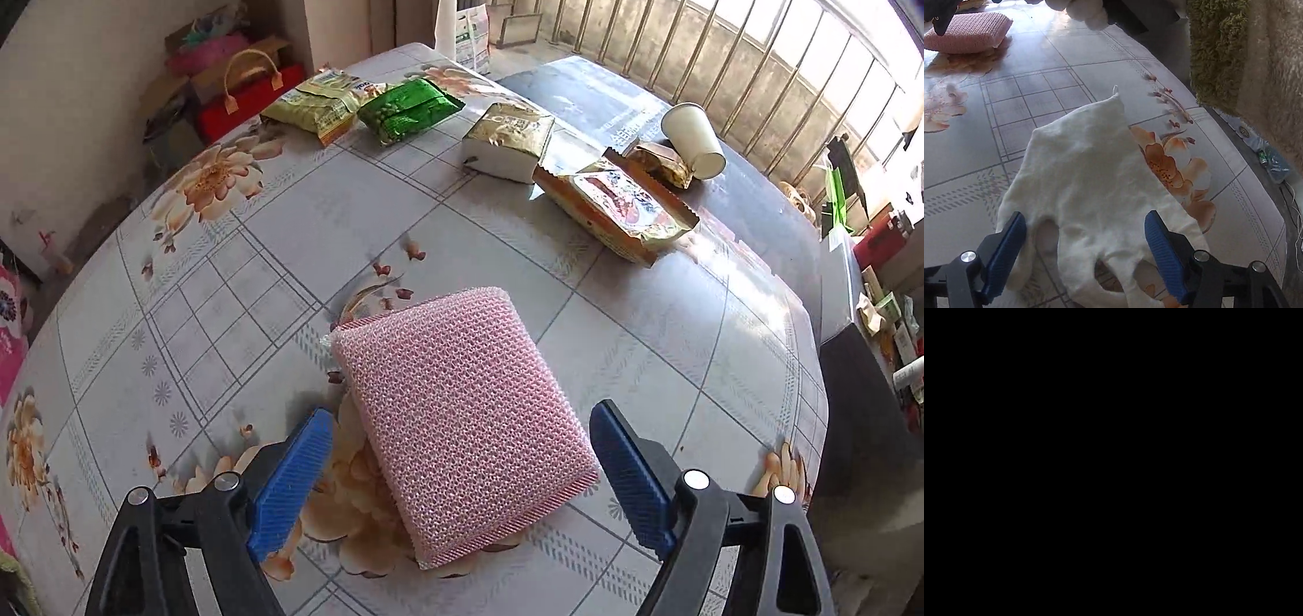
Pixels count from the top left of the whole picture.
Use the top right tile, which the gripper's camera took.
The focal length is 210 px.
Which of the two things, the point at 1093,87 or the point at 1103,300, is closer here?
the point at 1103,300

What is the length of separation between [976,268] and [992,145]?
0.100 metres

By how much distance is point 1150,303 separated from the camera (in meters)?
0.103

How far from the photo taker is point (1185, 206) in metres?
0.162

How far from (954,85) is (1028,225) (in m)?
0.155

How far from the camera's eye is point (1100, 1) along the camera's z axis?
0.398 feet

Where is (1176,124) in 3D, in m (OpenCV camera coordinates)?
(0.066, -0.030, 0.216)

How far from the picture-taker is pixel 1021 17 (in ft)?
0.881

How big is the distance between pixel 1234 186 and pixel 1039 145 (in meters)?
0.189

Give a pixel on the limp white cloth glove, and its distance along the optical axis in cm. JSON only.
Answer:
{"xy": [1095, 190], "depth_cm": 14.1}

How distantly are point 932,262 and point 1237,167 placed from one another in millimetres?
286

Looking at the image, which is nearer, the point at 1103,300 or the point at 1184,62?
the point at 1103,300

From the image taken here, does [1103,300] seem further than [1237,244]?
No

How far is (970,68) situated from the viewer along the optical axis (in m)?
0.173

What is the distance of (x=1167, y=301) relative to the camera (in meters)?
0.115

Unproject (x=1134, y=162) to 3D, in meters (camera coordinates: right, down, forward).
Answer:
(0.016, 0.006, 0.163)

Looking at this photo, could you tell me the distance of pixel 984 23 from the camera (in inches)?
6.98

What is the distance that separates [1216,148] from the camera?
0.218 meters
